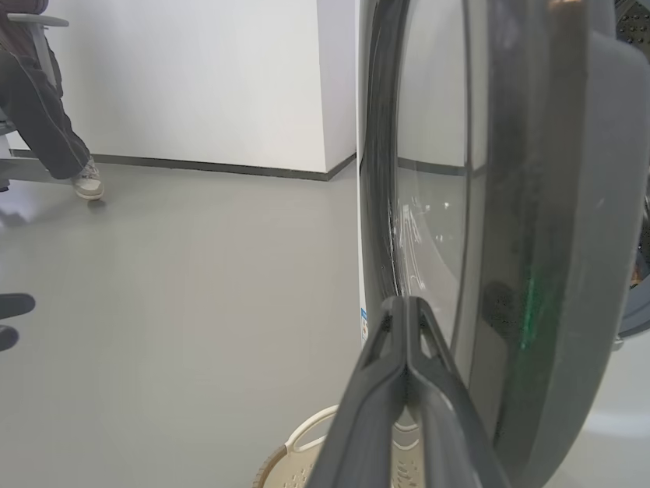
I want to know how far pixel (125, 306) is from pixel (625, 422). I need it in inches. 38.6 in.
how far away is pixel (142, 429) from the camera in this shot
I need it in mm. 641 mm.
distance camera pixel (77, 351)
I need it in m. 0.825 m.
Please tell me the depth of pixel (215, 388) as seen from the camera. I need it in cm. 70.6 cm.
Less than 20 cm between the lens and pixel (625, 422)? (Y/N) N.
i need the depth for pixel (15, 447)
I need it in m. 0.629 m.
